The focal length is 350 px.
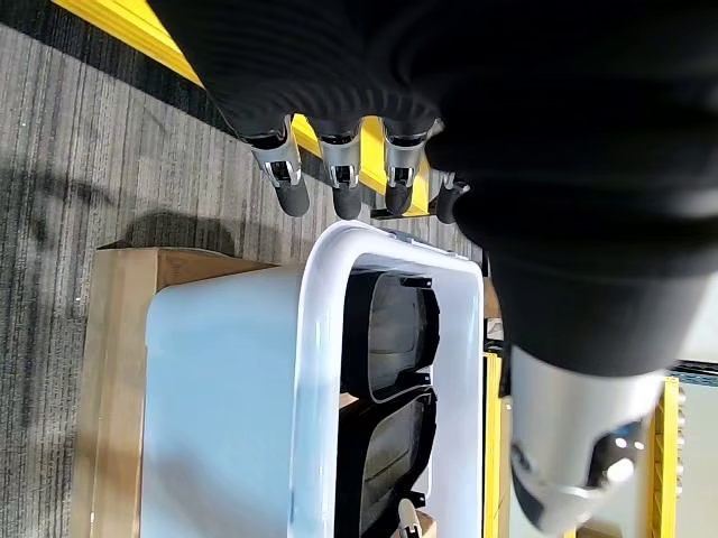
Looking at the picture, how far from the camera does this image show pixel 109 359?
0.423 meters

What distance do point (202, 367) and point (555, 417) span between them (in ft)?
1.017

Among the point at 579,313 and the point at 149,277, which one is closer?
the point at 579,313

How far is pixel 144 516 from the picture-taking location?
365 millimetres

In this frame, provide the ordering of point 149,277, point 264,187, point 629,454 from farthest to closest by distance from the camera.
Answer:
point 264,187
point 149,277
point 629,454

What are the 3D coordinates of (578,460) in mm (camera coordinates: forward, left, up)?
(72, -43, -35)

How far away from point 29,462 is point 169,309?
11.70 inches

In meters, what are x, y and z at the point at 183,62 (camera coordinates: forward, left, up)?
(0.409, 0.213, 0.264)

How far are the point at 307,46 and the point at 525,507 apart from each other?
4.44 inches

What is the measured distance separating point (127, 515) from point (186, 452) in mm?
146

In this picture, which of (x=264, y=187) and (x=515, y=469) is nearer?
(x=515, y=469)

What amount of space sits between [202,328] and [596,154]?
0.329 m

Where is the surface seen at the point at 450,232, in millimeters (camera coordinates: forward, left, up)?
(1607, -381, 263)

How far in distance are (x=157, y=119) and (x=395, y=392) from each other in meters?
0.535

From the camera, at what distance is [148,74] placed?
529mm

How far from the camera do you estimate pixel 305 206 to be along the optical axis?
17.6cm

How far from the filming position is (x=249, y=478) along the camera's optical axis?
266 millimetres

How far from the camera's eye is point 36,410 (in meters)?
0.432

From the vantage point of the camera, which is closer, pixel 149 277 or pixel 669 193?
pixel 669 193

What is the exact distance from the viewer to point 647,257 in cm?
5.0

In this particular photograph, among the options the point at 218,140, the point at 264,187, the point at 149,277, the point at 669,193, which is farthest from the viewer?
the point at 264,187

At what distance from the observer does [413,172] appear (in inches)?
6.40

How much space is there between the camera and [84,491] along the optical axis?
436mm
